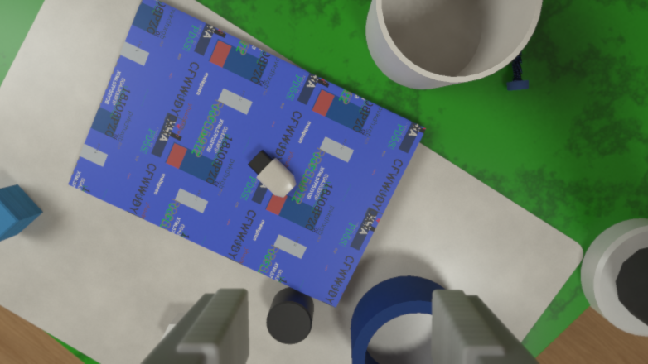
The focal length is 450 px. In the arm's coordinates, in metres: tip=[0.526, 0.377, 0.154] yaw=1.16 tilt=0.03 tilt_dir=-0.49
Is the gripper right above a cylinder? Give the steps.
Cylinder: at (290, 316)
Where the gripper would land: (340, 178)
Offset right in the image ≈ -0.039 m
Offset up in the image ≈ -0.104 m
Image right, in the arm's axes = (cos(yaw), sin(yaw)) = (cos(1.16), sin(1.16)) = (0.399, 0.917)
Image up, in the arm's axes = (-sin(yaw), cos(yaw)) = (-0.917, 0.399)
Move = offset right * image right + offset up * image up = -0.039 * (0.399, 0.917) + (-0.104) * (-0.917, 0.399) = (0.080, -0.077) m
Target = tip + move = (0.526, 0.377) + (0.080, -0.077) = (0.606, 0.300) m
Length of the move = sqrt(0.080^2 + (-0.077)^2) = 0.111 m
Lined up (within 0.02 m)? 0.111 >= 0.02, so no
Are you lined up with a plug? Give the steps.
Plug: at (273, 174)
Where the gripper would land: (340, 178)
Offset right in the image ≈ -0.050 m
Offset up in the image ≈ 0.005 m
Image right, in the arm's axes = (cos(yaw), sin(yaw)) = (cos(1.16), sin(1.16)) = (0.399, 0.917)
Image up, in the arm's axes = (-sin(yaw), cos(yaw)) = (-0.917, 0.399)
Move = offset right * image right + offset up * image up = -0.050 * (0.399, 0.917) + 0.005 * (-0.917, 0.399) = (-0.025, -0.044) m
Target = tip + move = (0.526, 0.377) + (-0.025, -0.044) = (0.501, 0.333) m
Length of the move = sqrt((-0.025)^2 + (-0.044)^2) = 0.051 m
Lined up (within 0.02 m)? 0.051 >= 0.02, so no
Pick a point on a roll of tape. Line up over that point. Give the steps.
Roll of tape: at (386, 308)
Where the gripper would land: (340, 178)
Offset right in the image ≈ 0.033 m
Offset up in the image ≈ -0.088 m
Image right, in the arm's axes = (cos(yaw), sin(yaw)) = (cos(1.16), sin(1.16)) = (0.399, 0.917)
Image up, in the arm's axes = (-sin(yaw), cos(yaw)) = (-0.917, 0.399)
Move = offset right * image right + offset up * image up = 0.033 * (0.399, 0.917) + (-0.088) * (-0.917, 0.399) = (0.094, -0.005) m
Target = tip + move = (0.526, 0.377) + (0.094, -0.005) = (0.620, 0.372) m
Length of the move = sqrt(0.094^2 + (-0.005)^2) = 0.094 m
Lined up before the move (within 0.02 m)? 0.094 >= 0.02, so no
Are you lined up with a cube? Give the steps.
Cube: at (5, 213)
Where the gripper would land: (340, 178)
Offset right in the image ≈ -0.252 m
Offset up in the image ≈ -0.025 m
Image right, in the arm's axes = (cos(yaw), sin(yaw)) = (cos(1.16), sin(1.16)) = (0.399, 0.917)
Image up, in the arm's axes = (-sin(yaw), cos(yaw)) = (-0.917, 0.399)
Move = offset right * image right + offset up * image up = -0.252 * (0.399, 0.917) + (-0.025) * (-0.917, 0.399) = (-0.078, -0.241) m
Target = tip + move = (0.526, 0.377) + (-0.078, -0.241) = (0.448, 0.136) m
Length of the move = sqrt((-0.078)^2 + (-0.241)^2) = 0.253 m
Lined up (within 0.02 m)? 0.253 >= 0.02, so no
